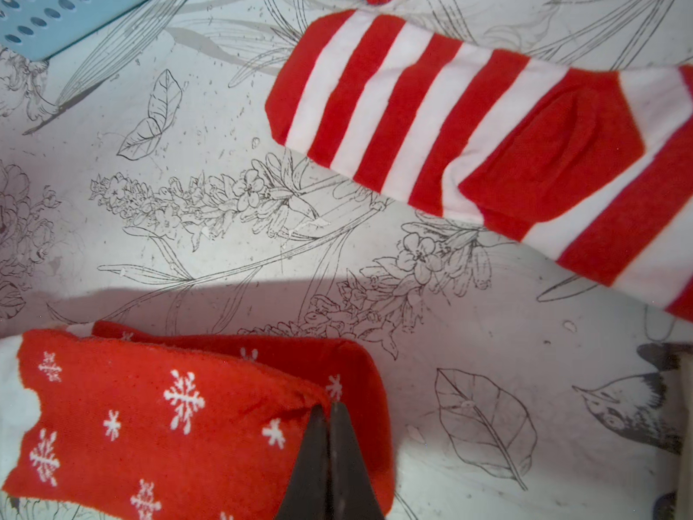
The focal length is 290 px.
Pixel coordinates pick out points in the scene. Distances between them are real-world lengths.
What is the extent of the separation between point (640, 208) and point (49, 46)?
384mm

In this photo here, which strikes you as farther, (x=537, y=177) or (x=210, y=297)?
(x=210, y=297)

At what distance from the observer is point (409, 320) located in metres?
0.139

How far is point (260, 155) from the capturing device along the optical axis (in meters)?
0.167

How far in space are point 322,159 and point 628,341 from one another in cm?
14.5

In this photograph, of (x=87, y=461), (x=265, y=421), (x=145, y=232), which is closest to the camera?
(x=265, y=421)

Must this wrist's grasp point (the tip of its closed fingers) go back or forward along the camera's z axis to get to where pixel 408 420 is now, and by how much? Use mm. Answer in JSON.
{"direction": "forward", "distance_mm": 39}

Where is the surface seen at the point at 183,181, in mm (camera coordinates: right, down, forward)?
(-105, -47, 179)

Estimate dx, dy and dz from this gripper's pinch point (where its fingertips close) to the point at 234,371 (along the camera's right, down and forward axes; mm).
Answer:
(-39, -7, 20)

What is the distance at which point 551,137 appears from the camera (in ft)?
0.393

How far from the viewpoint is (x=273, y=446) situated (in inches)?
4.42

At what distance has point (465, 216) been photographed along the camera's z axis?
0.420 ft

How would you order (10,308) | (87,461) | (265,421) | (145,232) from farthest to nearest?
(10,308) > (145,232) > (87,461) > (265,421)

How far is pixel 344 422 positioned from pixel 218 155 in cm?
15.8

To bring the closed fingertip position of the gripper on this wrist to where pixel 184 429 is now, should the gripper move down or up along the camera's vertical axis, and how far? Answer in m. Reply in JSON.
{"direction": "down", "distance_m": 0.019}

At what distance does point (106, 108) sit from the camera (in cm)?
20.4

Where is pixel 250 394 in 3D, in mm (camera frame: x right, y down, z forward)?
(-39, 50, 114)

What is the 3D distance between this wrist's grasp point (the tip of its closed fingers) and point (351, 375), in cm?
3.1

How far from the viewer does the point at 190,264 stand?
17.2cm

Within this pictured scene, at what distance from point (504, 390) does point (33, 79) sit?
40.1 centimetres

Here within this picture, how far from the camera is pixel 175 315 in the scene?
0.171m

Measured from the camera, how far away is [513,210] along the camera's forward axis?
12.2 centimetres

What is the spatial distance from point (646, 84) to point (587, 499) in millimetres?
144

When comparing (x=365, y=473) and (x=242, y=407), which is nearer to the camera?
(x=365, y=473)

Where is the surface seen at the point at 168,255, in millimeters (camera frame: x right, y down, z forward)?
(-113, -3, 177)

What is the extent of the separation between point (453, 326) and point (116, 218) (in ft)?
0.726

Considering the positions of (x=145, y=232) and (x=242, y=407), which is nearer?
(x=242, y=407)
